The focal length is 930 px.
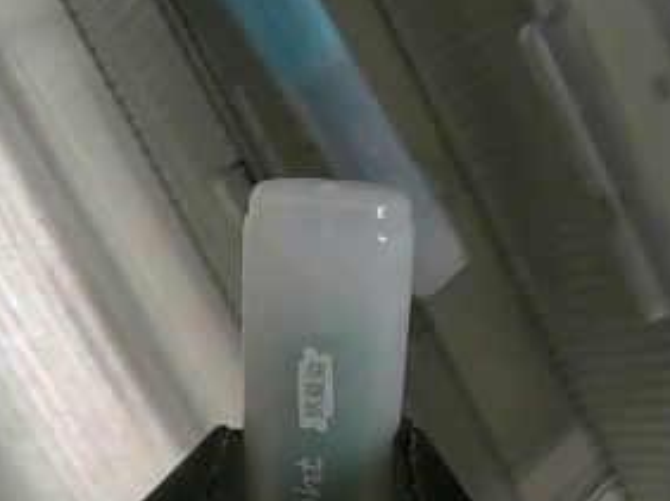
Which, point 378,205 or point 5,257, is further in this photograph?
point 5,257

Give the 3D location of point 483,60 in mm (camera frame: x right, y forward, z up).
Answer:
(35, 226, 45)

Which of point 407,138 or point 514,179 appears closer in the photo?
point 514,179

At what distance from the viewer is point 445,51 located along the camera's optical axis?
235 mm

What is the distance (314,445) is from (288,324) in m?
0.018

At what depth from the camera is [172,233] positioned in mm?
321

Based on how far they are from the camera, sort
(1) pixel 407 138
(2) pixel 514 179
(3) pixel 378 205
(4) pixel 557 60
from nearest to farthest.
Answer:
(3) pixel 378 205 < (4) pixel 557 60 < (2) pixel 514 179 < (1) pixel 407 138

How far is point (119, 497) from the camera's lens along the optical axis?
0.978ft

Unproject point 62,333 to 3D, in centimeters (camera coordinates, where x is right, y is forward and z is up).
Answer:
(-8.7, 29.8, -2.7)

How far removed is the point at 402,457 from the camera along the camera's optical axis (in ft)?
0.411

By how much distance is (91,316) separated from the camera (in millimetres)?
304

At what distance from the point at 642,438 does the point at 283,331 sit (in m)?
0.169

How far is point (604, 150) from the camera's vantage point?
0.720ft

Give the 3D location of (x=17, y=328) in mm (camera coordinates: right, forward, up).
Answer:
(-99, 292, -25)

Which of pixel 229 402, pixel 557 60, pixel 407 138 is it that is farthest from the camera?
pixel 229 402

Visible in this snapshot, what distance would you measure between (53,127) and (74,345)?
0.071 metres

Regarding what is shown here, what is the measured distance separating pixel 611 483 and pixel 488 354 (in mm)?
55

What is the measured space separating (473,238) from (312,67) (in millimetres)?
70

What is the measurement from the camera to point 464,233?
0.287m

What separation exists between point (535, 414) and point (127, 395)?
0.439ft

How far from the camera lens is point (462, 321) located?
296mm

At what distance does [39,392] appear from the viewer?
0.292 meters

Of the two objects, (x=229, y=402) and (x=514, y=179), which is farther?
(x=229, y=402)
